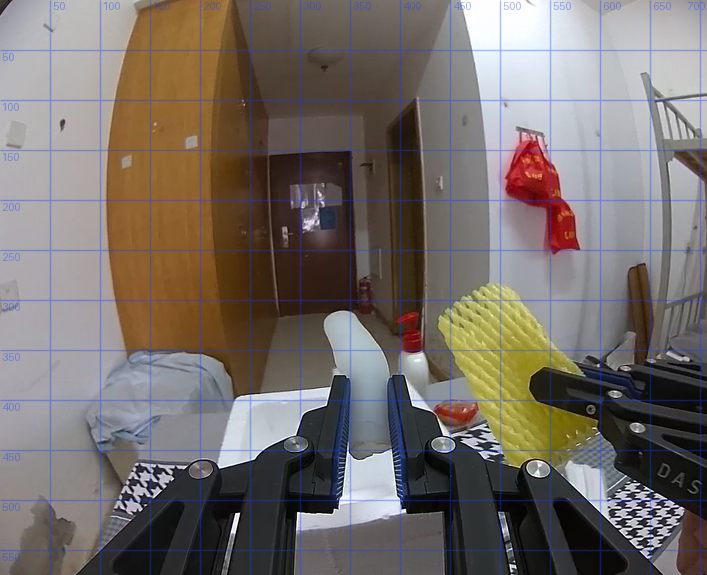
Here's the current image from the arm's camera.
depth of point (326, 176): 3.7 m
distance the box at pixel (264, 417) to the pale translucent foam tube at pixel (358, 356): 0.2 m
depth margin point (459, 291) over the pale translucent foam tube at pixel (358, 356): 1.6 m
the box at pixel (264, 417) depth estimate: 0.3 m
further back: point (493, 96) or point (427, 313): point (427, 313)
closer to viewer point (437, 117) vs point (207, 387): point (207, 387)
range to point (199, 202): 1.2 m
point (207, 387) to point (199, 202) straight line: 0.8 m
